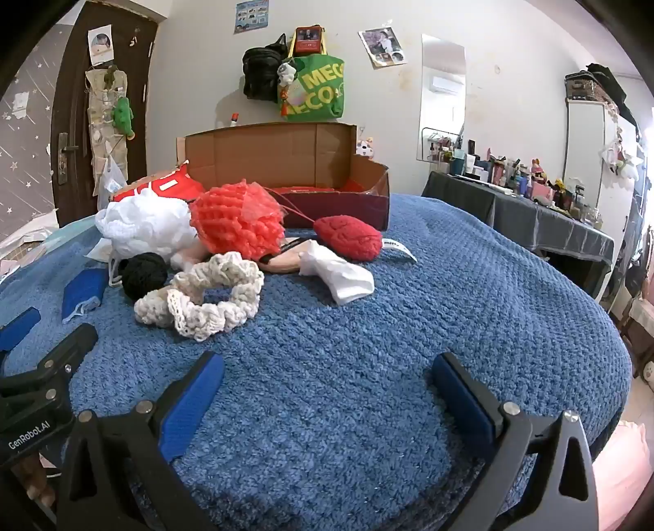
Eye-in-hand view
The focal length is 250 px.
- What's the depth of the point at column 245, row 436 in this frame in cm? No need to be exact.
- 7 centimetres
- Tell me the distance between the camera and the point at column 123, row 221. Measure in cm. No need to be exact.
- 14 centimetres
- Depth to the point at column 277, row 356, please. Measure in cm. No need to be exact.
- 11 centimetres
